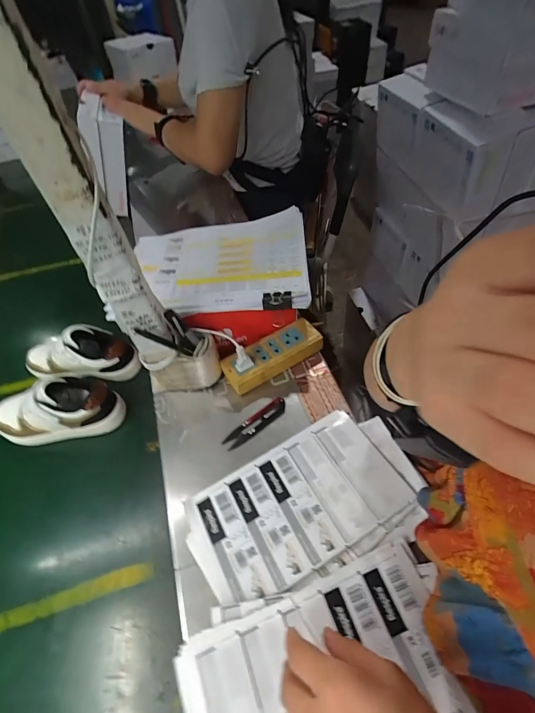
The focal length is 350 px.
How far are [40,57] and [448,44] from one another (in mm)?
1951

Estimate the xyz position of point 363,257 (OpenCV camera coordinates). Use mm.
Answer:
(501, -518, 1817)

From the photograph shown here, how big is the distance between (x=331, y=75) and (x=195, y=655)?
225.7 centimetres

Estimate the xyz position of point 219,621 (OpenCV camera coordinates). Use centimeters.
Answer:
(-4.6, 25.8, 33.8)

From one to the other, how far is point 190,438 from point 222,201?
0.671 m

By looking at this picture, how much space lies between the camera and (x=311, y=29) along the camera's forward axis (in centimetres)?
146.6

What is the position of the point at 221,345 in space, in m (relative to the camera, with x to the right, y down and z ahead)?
(-0.075, -0.017, 0.562)

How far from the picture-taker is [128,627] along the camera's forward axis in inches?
14.95

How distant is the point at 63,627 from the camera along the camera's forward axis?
1.265 ft

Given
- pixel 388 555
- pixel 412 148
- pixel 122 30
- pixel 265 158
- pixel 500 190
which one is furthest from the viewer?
pixel 122 30

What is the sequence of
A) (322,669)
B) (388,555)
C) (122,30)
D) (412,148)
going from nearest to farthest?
(322,669)
(388,555)
(412,148)
(122,30)

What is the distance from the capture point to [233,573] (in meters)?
0.371

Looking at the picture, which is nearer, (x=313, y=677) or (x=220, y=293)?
(x=313, y=677)

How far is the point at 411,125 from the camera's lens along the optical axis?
73.7 centimetres

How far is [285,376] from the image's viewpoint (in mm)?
533

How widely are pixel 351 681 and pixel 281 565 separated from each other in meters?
0.166

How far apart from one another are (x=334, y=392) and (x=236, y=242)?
0.301 meters

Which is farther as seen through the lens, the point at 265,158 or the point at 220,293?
the point at 265,158

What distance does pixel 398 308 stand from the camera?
3.425 feet

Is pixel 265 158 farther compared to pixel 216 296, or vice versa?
pixel 265 158

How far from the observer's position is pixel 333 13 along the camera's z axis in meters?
1.999

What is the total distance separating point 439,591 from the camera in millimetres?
330

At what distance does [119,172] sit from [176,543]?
0.881m
